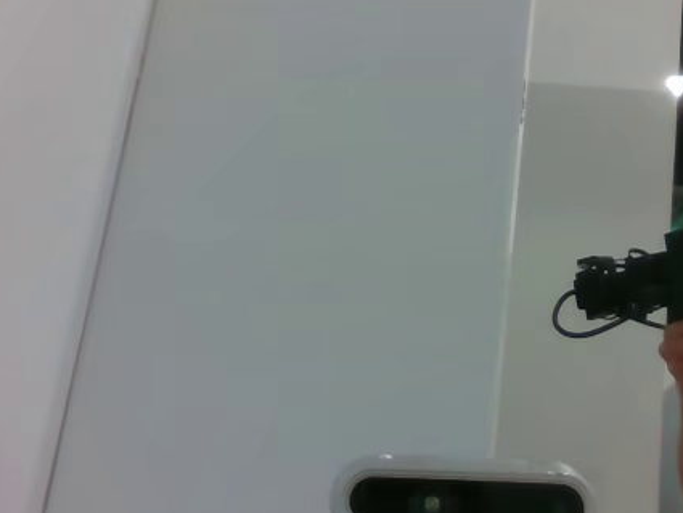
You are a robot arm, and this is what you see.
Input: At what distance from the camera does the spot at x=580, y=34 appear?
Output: around 88.9 in
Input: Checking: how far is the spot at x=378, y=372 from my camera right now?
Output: around 34.6 in
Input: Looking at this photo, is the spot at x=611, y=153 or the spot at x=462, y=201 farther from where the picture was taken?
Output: the spot at x=611, y=153
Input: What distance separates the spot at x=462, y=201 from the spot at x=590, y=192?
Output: around 50.3 in
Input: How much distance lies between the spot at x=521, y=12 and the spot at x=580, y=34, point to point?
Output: around 52.4 in
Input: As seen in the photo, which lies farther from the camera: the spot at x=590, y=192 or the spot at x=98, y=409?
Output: the spot at x=590, y=192
